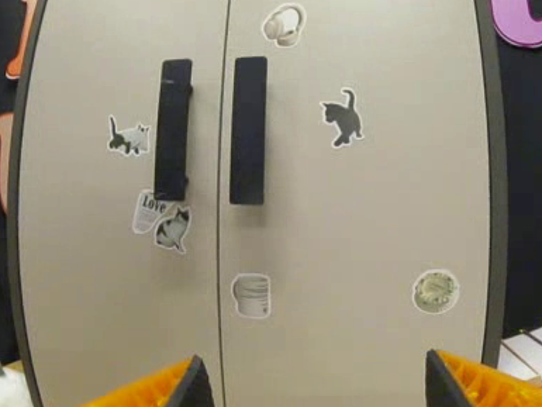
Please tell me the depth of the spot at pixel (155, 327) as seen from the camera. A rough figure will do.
44 cm
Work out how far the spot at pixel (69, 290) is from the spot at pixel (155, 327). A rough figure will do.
11 cm
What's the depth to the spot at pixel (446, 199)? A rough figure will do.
39 cm
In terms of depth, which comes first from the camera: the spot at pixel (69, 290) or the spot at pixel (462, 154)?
the spot at pixel (462, 154)
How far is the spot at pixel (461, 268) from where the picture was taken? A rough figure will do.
39 cm
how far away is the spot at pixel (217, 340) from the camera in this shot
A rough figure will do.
43 cm
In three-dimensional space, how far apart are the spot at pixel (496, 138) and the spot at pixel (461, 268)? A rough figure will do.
14 cm
